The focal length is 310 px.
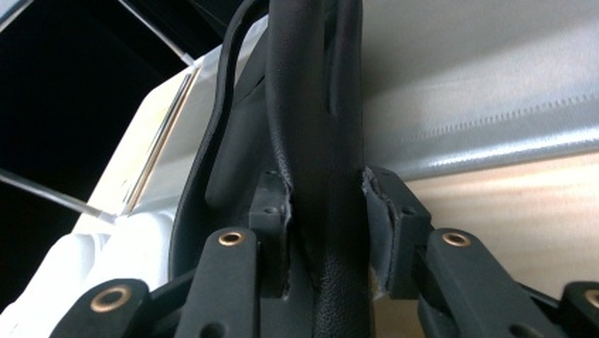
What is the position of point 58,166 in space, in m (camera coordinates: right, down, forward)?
(-0.847, -0.010, 1.074)

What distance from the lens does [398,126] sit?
0.584 ft

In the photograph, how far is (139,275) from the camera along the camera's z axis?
17.7 cm

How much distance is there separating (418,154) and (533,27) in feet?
0.293

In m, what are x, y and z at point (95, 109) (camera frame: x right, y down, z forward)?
(-0.805, -0.235, 1.207)

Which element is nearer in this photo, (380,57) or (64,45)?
(380,57)

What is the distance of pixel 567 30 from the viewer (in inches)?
5.80

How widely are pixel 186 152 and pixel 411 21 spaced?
9.82 inches

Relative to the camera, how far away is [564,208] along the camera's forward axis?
118 mm

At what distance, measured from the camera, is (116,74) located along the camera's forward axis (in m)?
1.293

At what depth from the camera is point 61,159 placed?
108.6 centimetres

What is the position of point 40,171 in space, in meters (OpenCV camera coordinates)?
(-0.873, 0.010, 1.029)

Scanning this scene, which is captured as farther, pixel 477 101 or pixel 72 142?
pixel 72 142

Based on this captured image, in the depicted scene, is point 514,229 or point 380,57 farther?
point 380,57

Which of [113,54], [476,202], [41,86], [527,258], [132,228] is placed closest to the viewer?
[527,258]

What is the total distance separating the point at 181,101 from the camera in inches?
16.96

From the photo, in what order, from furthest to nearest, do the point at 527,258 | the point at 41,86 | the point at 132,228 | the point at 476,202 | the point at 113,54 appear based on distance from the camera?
the point at 113,54 > the point at 41,86 > the point at 132,228 > the point at 476,202 > the point at 527,258

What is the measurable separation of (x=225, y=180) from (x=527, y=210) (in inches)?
5.28

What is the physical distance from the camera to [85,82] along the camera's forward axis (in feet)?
3.908

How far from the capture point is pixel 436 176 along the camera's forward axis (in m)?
0.155

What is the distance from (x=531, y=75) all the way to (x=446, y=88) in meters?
0.038

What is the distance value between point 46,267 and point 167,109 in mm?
261
